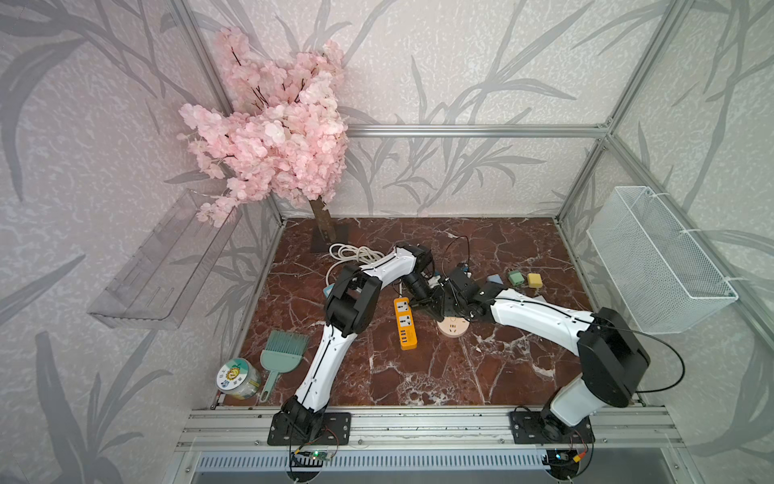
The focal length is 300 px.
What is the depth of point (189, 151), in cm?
64.1
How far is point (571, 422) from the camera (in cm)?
61.6
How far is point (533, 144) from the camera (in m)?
1.03
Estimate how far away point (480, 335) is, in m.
0.91
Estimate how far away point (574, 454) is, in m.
0.72
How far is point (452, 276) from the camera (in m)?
0.69
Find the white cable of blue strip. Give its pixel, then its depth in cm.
(343, 253), 109.8 cm
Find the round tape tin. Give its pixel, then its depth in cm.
(239, 378), 75.2 cm
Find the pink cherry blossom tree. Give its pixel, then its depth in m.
(282, 136), 0.590 m
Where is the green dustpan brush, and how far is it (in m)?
(284, 351), 0.875 m
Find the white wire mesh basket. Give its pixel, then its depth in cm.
(665, 278), 63.1 cm
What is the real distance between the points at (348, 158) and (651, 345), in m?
1.09
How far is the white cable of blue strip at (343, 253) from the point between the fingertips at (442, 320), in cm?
44.2
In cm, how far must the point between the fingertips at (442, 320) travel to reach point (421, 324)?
7.5
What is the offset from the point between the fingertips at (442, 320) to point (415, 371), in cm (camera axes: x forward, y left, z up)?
-5.8, 8.6, -13.0
